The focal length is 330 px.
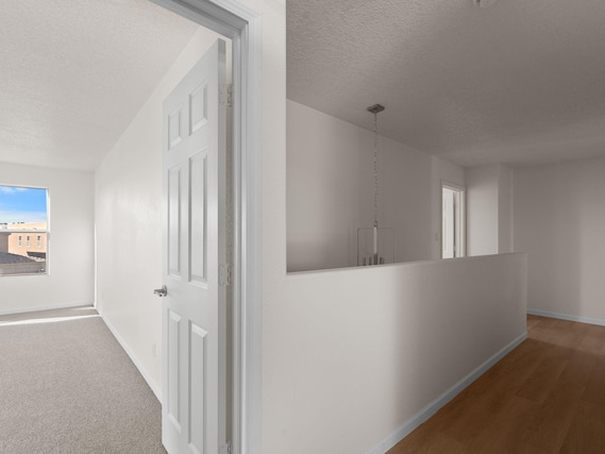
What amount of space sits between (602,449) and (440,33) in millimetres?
2663

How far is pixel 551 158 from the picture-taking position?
16.2ft

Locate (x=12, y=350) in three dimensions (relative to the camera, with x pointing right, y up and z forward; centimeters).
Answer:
(-319, -136, 369)

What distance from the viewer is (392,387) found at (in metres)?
2.01

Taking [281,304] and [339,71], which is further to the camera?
[339,71]

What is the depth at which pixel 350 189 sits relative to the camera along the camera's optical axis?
3619 millimetres

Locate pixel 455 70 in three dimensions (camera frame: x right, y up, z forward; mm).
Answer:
(1108, 1130, 2390)

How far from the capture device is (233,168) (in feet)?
4.59

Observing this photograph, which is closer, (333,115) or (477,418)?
(477,418)

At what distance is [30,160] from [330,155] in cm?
481

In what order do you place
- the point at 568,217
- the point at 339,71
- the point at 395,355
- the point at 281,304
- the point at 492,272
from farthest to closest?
1. the point at 568,217
2. the point at 492,272
3. the point at 339,71
4. the point at 395,355
5. the point at 281,304

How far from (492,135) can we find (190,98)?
3574mm

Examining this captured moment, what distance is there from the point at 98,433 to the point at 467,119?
160 inches

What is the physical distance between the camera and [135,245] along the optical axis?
124 inches

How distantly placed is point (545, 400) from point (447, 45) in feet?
8.86

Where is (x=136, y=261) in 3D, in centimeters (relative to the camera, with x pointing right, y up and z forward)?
(-154, -32, 311)

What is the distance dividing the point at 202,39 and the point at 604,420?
362cm

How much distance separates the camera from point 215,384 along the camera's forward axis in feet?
4.64

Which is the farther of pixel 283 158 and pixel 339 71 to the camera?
pixel 339 71

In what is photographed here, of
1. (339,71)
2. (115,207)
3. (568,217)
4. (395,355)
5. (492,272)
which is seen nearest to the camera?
(395,355)

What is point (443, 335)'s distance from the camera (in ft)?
8.07

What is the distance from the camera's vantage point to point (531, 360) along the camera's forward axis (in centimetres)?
332

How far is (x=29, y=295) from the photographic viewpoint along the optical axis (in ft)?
18.6
